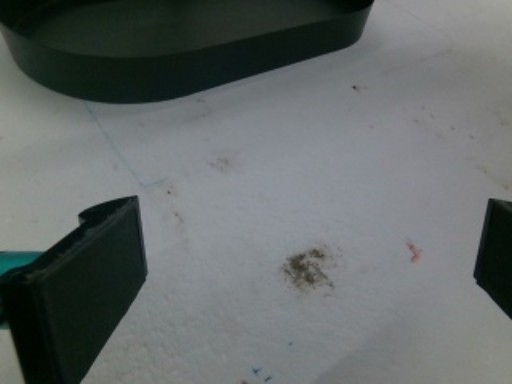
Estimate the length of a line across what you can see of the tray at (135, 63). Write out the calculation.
Actual size ≈ 21.3 cm
Edges: (12, 51), (328, 51)
Apparent size = 328 − 12 = 316 px
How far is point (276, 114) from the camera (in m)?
0.223
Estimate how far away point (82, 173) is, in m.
0.169
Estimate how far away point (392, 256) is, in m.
0.167
